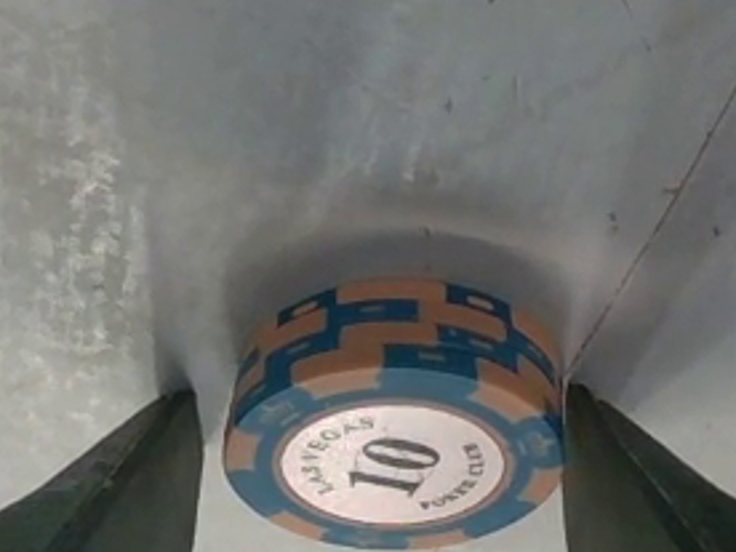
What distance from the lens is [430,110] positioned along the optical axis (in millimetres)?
111

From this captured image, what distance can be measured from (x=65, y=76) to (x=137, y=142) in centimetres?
1.0

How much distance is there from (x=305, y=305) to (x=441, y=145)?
0.03 metres

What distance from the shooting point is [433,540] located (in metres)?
0.15

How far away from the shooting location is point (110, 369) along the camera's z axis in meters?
0.14

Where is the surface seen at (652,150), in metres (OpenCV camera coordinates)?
(0.028, -0.013, 0.115)

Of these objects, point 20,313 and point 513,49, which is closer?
point 513,49

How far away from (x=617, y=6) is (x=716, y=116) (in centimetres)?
1.7

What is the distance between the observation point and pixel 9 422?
0.15 m

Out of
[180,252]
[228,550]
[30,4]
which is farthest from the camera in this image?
[228,550]

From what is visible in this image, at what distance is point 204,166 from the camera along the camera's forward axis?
118 mm

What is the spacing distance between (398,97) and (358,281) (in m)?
0.03

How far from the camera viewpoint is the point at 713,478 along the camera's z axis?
0.16 metres

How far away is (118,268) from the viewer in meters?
0.13

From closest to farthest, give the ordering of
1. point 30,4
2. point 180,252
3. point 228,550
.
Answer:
point 30,4 < point 180,252 < point 228,550

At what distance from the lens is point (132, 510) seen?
0.360 feet

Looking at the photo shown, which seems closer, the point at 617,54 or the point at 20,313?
the point at 617,54

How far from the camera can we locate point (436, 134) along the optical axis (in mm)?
114

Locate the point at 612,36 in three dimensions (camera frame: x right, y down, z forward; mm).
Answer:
(22, -22, 104)

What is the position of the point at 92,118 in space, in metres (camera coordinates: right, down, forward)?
(-0.027, -0.015, 0.113)

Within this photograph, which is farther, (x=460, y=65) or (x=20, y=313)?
(x=20, y=313)

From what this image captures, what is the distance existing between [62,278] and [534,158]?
2.16 inches

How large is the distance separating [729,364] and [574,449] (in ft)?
0.07
